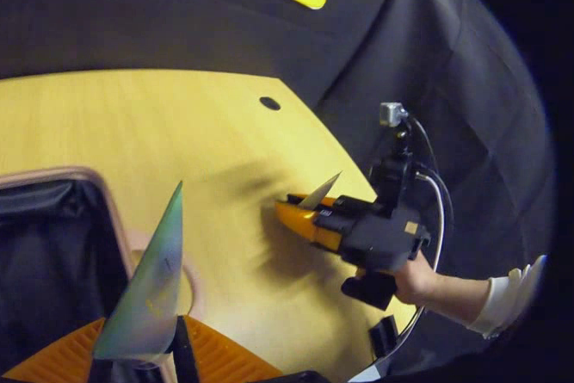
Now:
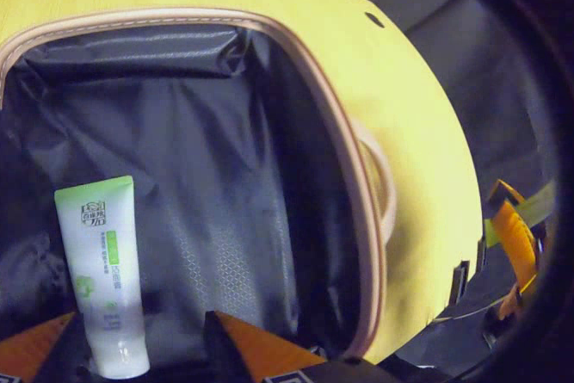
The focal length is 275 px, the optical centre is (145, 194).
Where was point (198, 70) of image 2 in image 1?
[46, 214]
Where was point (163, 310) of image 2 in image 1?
hidden
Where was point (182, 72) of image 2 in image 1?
[37, 216]
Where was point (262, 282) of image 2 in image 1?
hidden
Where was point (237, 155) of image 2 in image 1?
[75, 275]
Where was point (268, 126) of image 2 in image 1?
[100, 251]
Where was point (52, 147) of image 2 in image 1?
out of view
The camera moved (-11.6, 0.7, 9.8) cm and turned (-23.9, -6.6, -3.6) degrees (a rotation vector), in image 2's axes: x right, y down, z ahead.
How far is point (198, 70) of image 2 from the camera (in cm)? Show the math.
In image 1: (46, 214)
Lens distortion: too large to triangulate
Estimated depth ~ 19.6 cm
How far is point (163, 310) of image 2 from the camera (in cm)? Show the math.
In image 1: hidden, so can't triangulate
Estimated depth ~ 19.0 cm
